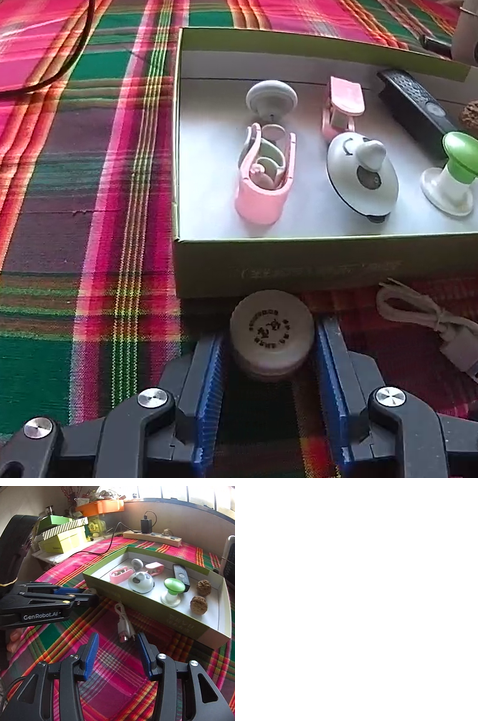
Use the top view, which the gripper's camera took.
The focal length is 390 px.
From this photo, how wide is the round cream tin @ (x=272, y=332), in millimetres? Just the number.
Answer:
25
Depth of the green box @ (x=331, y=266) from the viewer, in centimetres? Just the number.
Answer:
12.7
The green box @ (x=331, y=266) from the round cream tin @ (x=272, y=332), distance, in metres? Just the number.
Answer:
0.031
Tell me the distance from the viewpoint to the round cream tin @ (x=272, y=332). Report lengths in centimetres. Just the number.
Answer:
11.1
